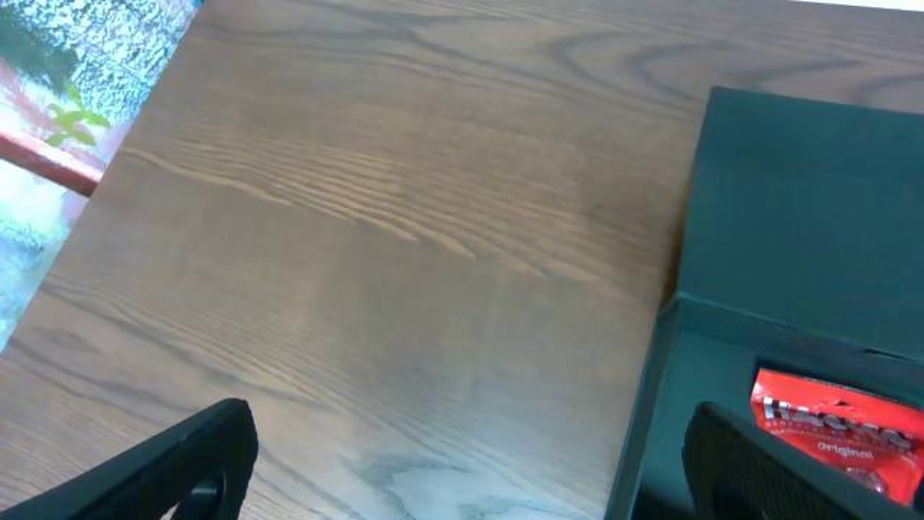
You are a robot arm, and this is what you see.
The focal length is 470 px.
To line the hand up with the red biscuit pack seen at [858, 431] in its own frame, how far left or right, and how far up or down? 28.2 cm right, 18.3 cm down.
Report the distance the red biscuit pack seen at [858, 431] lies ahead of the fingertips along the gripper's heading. Roughly 17.4 cm.
